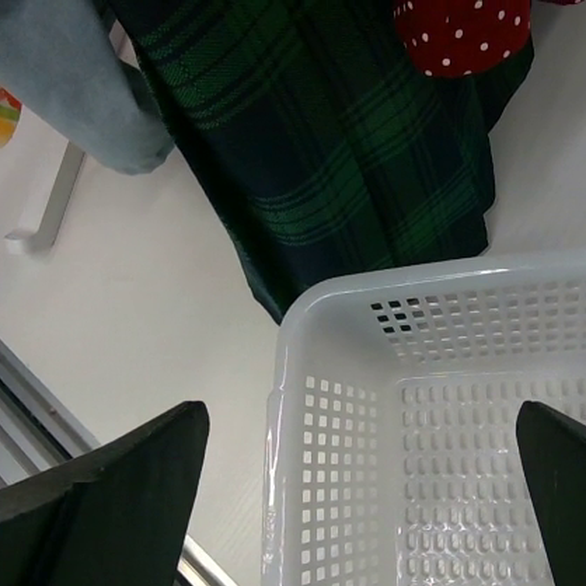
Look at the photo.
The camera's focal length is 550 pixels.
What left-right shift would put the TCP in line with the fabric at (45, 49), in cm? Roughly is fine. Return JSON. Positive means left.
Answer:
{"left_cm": 17}
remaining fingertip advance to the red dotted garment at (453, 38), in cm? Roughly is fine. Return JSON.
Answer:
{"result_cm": 15}
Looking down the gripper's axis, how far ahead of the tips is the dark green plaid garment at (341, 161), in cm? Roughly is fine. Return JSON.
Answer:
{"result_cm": 15}
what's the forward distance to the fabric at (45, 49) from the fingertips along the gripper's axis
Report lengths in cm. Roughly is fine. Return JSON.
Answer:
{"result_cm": 22}
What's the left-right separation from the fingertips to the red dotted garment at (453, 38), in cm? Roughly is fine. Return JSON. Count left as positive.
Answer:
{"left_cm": -4}
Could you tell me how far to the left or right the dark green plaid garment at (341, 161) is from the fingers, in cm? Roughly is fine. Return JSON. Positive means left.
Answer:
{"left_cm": 1}
